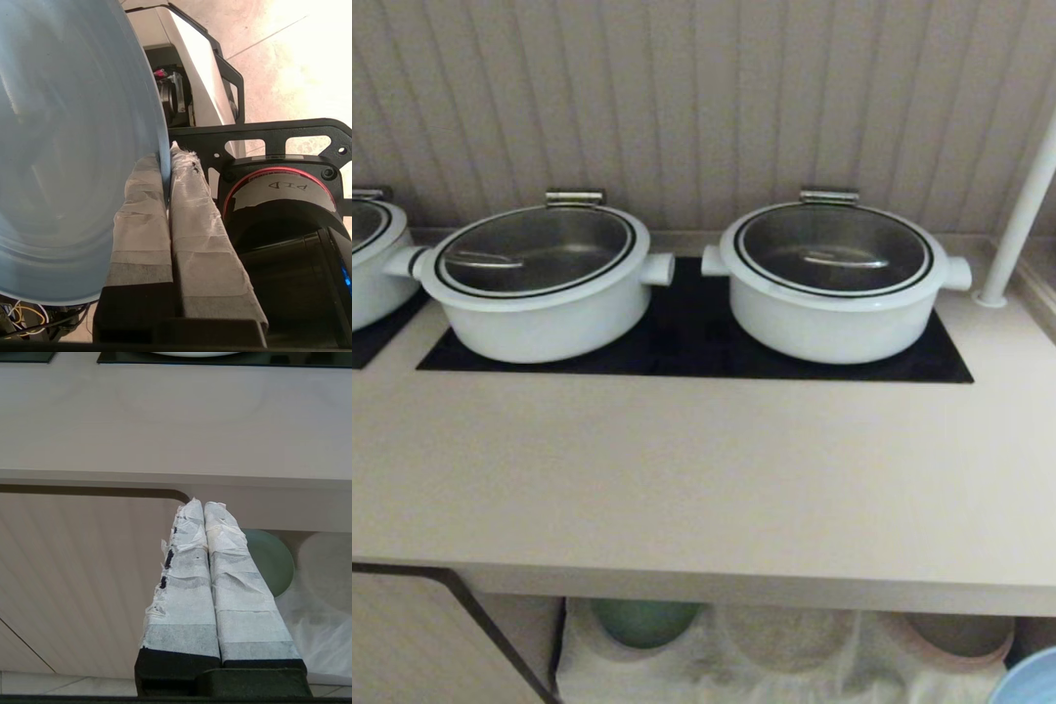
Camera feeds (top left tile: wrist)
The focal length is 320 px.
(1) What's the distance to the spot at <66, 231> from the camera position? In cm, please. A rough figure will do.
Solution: 19 cm
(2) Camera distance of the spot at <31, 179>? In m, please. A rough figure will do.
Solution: 0.19 m
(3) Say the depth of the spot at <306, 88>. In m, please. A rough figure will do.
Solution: 1.03 m
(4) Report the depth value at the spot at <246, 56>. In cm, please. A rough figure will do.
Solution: 102 cm
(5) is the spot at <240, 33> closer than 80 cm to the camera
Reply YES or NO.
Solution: NO
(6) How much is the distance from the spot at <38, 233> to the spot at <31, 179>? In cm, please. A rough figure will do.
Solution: 4 cm
